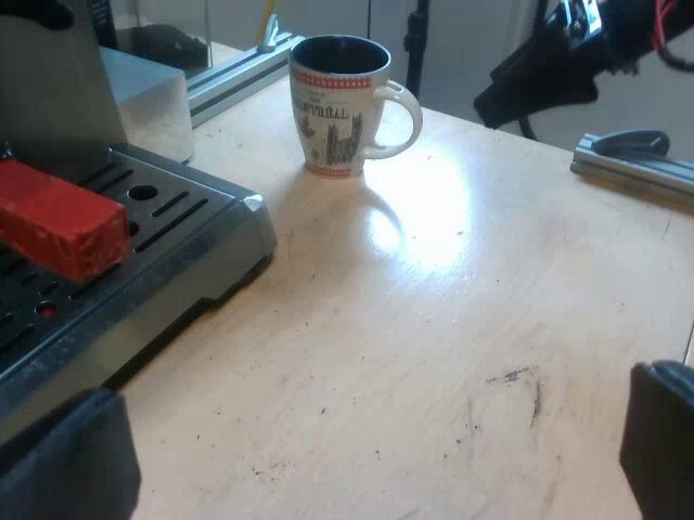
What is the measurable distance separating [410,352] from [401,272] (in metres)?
0.080

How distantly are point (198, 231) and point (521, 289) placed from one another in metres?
0.227

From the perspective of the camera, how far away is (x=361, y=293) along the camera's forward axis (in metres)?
0.454

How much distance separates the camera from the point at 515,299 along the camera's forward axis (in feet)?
1.510

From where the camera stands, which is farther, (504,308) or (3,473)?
(504,308)

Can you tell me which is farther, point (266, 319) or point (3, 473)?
point (266, 319)

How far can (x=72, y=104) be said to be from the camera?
1.431 ft

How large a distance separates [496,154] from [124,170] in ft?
1.108

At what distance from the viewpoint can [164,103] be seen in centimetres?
52.7

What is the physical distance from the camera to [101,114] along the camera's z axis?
0.460m

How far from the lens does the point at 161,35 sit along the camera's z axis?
27.03 inches

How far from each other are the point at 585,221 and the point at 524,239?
0.063m

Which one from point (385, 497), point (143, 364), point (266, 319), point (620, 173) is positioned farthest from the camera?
point (620, 173)

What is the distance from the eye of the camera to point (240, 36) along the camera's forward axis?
0.851 meters

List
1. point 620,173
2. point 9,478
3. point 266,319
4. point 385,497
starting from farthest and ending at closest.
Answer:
point 620,173
point 266,319
point 385,497
point 9,478

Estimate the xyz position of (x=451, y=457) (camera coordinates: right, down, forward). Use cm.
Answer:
(5.2, 9.8, 35.7)

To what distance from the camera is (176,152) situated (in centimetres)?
55.9

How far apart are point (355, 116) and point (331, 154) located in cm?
4.0

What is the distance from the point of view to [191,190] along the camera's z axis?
0.435m

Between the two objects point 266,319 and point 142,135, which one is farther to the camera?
point 142,135

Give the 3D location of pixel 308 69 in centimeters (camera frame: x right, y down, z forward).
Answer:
(-3.6, -15.6, 49.9)

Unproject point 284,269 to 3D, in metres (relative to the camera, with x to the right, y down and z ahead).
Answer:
(-0.051, -0.005, 0.468)

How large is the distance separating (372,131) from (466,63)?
60.4 cm
